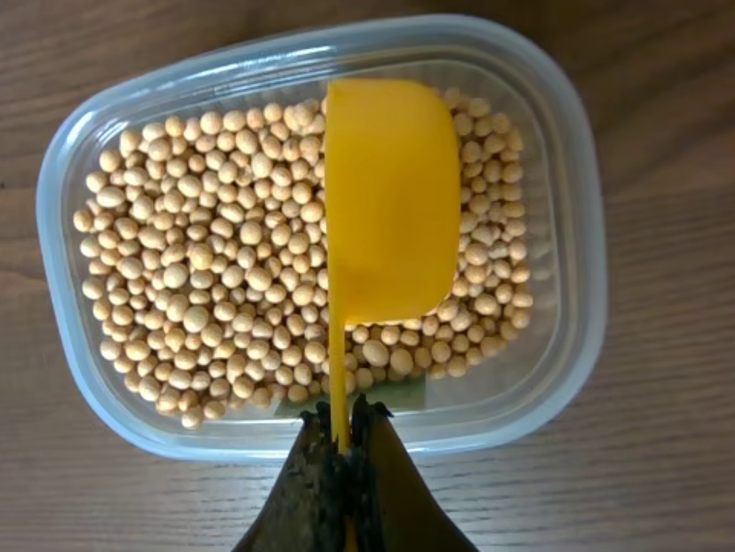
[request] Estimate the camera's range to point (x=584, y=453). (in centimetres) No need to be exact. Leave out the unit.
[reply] 21
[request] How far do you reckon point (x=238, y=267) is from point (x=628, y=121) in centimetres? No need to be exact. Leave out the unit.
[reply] 15
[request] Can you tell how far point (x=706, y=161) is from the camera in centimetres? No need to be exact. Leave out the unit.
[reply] 19
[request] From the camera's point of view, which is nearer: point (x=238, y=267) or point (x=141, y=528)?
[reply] point (x=238, y=267)
